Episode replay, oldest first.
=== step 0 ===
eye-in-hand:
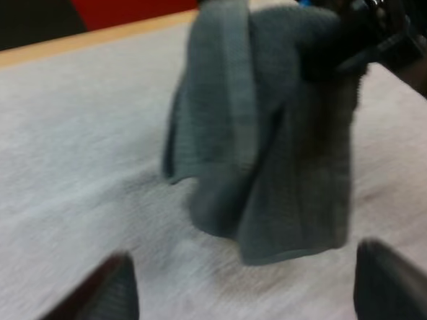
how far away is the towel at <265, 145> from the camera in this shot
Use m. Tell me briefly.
0.298 m.

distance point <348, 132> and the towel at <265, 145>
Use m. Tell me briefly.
Around 0.059 m, point to point.

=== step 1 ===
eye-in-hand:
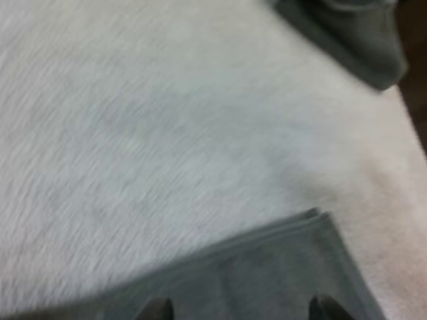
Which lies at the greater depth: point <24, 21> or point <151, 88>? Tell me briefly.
Looks like point <151, 88>.

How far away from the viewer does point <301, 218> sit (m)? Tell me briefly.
Its depth is about 0.270 m.

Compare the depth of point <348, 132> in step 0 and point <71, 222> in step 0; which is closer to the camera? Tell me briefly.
Point <348, 132> in step 0, by the look of it.

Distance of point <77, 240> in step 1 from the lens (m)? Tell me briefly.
Estimated at 0.172 m.

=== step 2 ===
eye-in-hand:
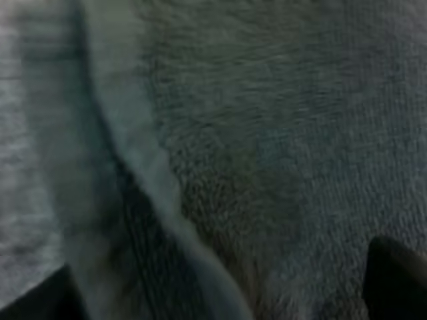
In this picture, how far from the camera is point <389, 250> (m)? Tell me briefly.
Close to 0.069 m.

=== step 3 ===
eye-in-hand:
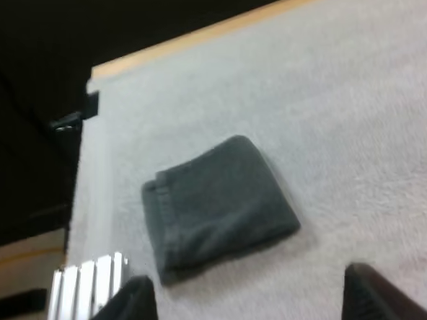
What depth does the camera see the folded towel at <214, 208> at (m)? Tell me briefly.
0.437 m or so.

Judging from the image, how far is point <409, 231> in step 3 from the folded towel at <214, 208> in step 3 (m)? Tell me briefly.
Looks like 0.180 m.

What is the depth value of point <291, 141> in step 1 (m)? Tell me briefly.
I'd estimate 0.290 m.

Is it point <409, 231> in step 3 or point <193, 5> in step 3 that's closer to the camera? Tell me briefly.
Should be point <409, 231> in step 3.

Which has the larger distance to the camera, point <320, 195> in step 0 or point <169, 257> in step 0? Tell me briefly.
Point <169, 257> in step 0 is the more distant one.

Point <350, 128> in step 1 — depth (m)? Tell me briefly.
That's 0.355 m.

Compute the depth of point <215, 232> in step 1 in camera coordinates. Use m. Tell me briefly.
Depth: 0.220 m.

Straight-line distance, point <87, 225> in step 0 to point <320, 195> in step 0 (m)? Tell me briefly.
It comes to 0.267 m.

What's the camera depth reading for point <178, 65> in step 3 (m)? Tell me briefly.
I'd estimate 0.683 m.

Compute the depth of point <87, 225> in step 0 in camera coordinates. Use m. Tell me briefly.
0.472 m, roughly.

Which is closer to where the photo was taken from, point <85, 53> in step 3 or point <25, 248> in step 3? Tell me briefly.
Point <85, 53> in step 3, by the look of it.

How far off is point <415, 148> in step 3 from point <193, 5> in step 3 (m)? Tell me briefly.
0.581 m

